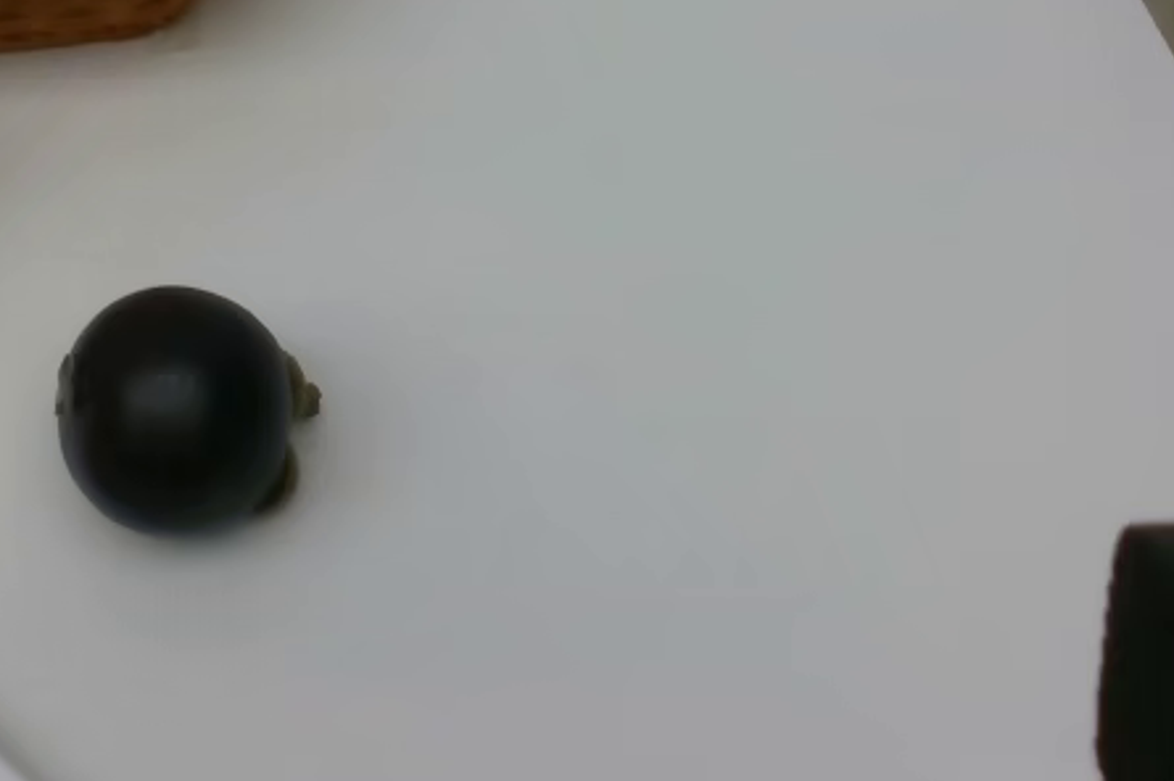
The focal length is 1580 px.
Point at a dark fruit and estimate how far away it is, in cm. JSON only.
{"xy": [180, 402], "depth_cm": 38.6}
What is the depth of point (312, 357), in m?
0.461
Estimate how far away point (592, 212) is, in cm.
49.9
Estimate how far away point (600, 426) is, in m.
0.447
